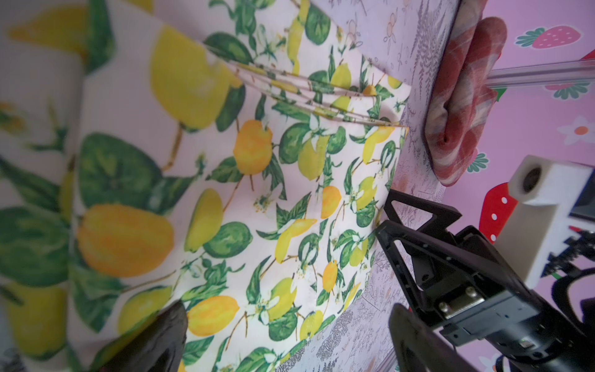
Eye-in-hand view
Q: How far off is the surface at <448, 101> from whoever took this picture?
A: 28.7 centimetres
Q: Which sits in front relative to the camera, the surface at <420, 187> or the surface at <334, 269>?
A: the surface at <334, 269>
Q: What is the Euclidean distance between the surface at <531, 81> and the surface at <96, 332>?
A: 86.2 centimetres
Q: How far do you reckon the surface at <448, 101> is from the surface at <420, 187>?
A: 13.4 centimetres
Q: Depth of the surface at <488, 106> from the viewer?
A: 39.8 centimetres
